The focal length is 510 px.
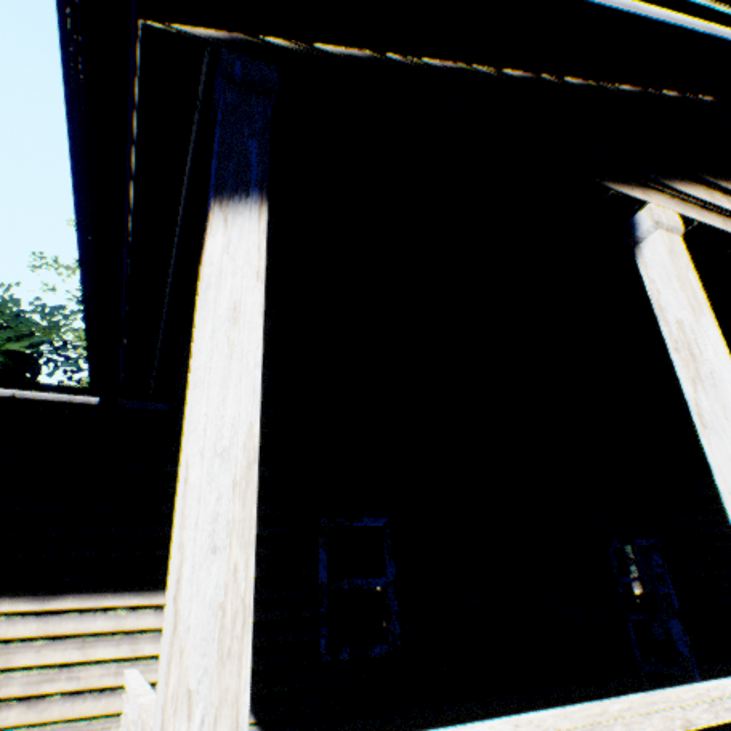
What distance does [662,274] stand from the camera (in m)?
2.93

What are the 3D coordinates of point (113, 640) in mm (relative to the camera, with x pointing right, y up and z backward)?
(-2534, -2753, -5202)

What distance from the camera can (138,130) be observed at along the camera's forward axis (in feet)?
7.96

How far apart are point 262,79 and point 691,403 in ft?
8.57

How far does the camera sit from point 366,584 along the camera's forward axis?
6.49m

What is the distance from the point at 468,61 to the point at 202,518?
2800 millimetres

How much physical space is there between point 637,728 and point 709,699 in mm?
362

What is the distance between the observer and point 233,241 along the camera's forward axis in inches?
68.3

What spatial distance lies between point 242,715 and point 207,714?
0.08 m

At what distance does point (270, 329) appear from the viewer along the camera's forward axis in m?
4.12

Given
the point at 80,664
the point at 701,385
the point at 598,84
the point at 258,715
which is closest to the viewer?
the point at 701,385

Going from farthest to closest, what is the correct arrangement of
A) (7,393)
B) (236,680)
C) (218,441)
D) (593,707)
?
(7,393) → (593,707) → (218,441) → (236,680)

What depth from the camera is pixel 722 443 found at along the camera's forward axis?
251 cm

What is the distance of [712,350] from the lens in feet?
8.75

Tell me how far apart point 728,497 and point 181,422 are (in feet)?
16.8

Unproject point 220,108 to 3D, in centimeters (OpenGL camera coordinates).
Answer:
(-58, 102, -205)

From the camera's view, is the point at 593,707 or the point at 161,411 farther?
the point at 161,411

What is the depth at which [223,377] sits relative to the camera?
1.51 metres

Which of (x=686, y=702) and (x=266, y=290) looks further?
(x=266, y=290)

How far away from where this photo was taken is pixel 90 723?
4.87 metres

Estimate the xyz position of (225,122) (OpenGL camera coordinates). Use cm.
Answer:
(-53, 92, -195)

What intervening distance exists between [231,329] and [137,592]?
5015 mm

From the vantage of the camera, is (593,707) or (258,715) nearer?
(593,707)
